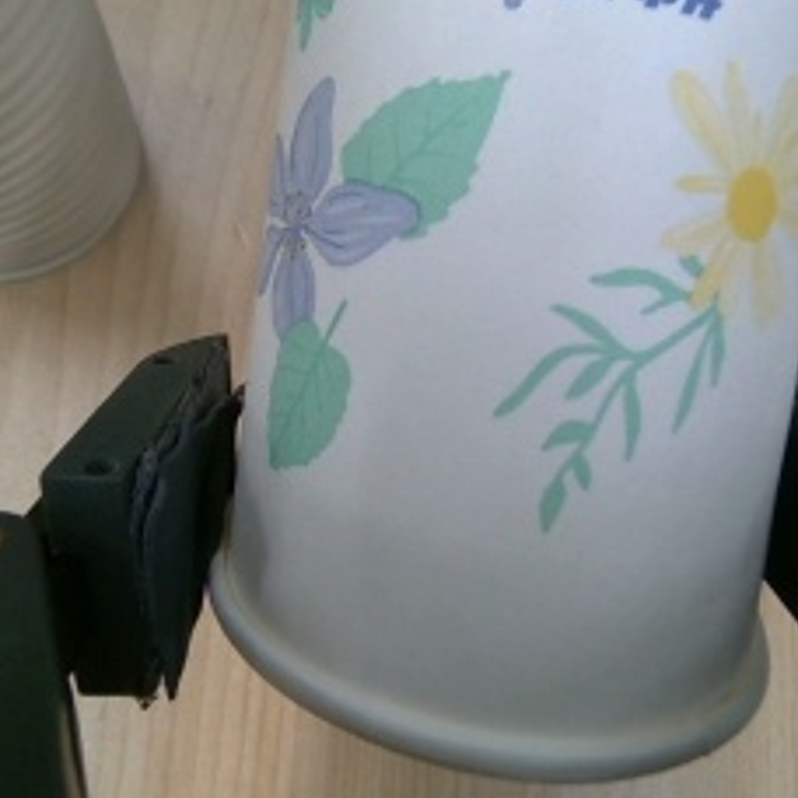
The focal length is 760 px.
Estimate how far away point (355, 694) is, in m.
0.070
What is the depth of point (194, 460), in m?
0.081
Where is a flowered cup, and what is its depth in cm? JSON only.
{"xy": [551, 141], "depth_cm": 6.2}
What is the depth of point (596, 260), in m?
0.063
